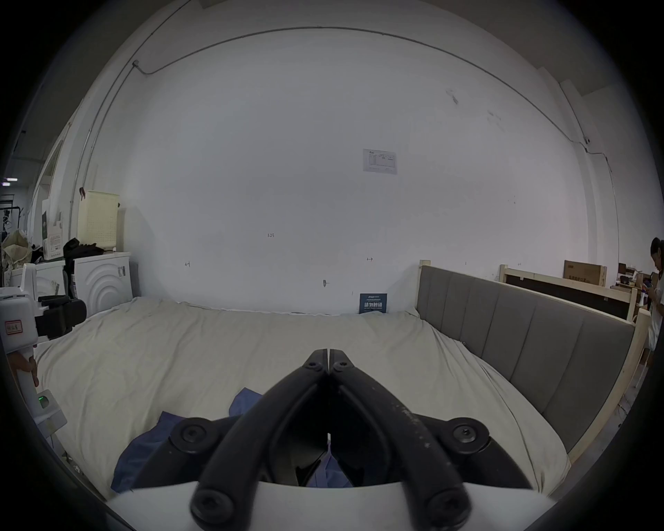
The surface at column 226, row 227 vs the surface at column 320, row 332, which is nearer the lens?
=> The surface at column 320, row 332.
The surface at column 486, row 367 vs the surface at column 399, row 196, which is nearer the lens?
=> The surface at column 486, row 367.
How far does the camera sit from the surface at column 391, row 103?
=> 42.0 in.
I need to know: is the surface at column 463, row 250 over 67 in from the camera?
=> Nope.
